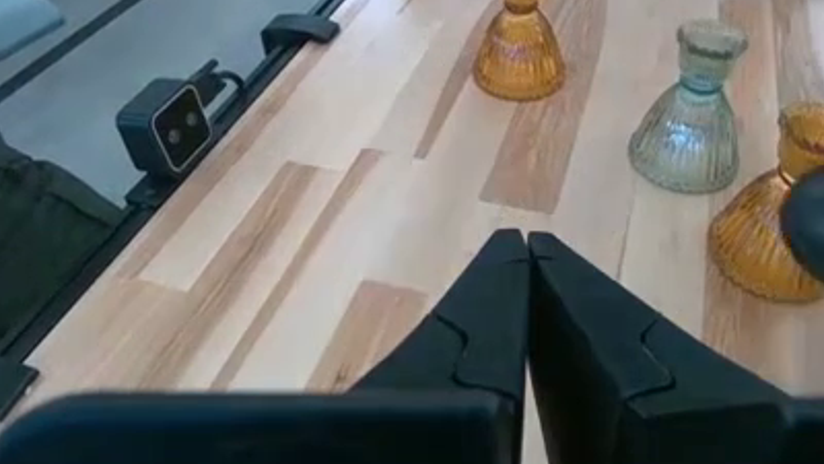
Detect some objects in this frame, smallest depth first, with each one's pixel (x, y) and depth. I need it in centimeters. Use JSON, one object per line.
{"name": "black camera", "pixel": [167, 126], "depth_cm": 39.3}
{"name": "clear glass vase", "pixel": [687, 141], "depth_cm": 39.4}

